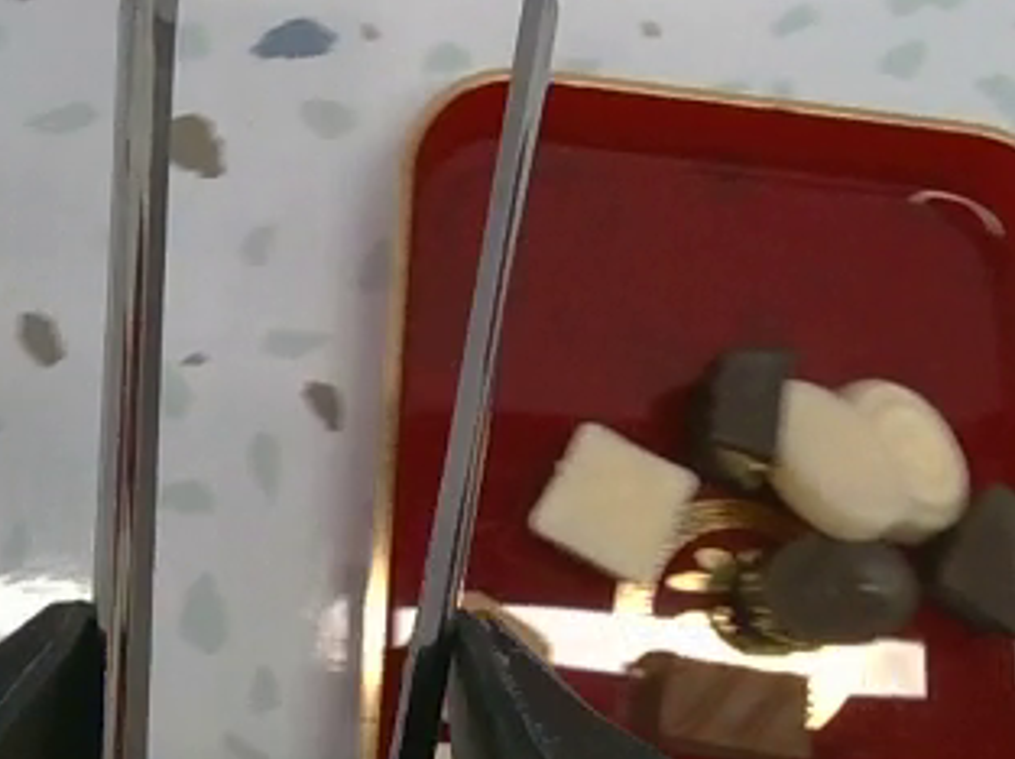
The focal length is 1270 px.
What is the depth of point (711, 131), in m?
0.304
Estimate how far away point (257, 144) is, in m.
0.302
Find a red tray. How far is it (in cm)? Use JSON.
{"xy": [916, 251], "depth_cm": 31.0}
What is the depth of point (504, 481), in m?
0.285
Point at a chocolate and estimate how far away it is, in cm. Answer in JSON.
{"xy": [1010, 566], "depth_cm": 27.3}
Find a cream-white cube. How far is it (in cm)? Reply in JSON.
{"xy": [614, 501], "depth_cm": 26.8}
